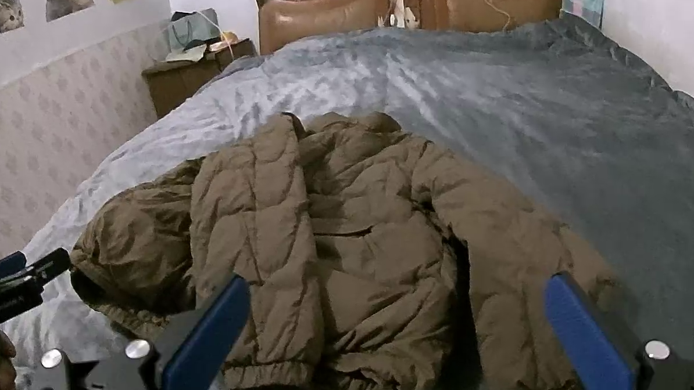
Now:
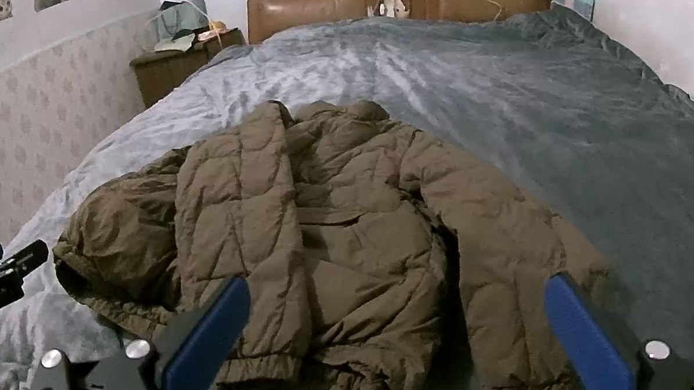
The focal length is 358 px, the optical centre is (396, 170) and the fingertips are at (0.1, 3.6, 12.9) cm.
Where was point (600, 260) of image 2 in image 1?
[608, 270]
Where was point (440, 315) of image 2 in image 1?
[450, 323]
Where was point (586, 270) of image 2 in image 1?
[594, 279]
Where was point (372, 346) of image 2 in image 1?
[383, 353]
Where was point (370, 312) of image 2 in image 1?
[382, 320]
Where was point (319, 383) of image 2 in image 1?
out of view
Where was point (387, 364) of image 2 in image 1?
[398, 371]
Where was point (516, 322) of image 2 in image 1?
[524, 330]
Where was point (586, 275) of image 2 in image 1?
[594, 284]
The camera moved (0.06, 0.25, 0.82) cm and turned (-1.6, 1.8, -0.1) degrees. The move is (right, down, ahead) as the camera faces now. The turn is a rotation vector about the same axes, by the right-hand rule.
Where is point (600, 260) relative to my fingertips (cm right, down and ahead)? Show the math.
Same point in image 1: (608, 270)
Lens distortion: too large to triangulate
Estimated depth: about 28.5 cm
Right of the camera: about 18.8 cm
Down from the camera: about 8.3 cm
From the fingertips = (right, down, depth) - fingertips = (18.8, 8.3, 28.5) - (0.1, 3.6, 12.9) = (18.7, 4.7, 15.6) cm
Between the fingers? no
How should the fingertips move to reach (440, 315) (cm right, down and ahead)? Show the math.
Same point in image 1: (450, 323)
Lens distortion: small
Without the rotation = (450, 323) rotated by (1.6, -1.8, 0.1) degrees = (438, 311)
Parallax in y = 311 - 315 = -4 px, too small to triangulate
Estimated depth: about 30.7 cm
Right of the camera: about 4.0 cm
Down from the camera: about 13.3 cm
From the fingertips = (right, down, depth) - fingertips = (4.0, 13.3, 30.7) - (0.1, 3.6, 12.9) = (3.9, 9.7, 17.8) cm
Between the fingers? no
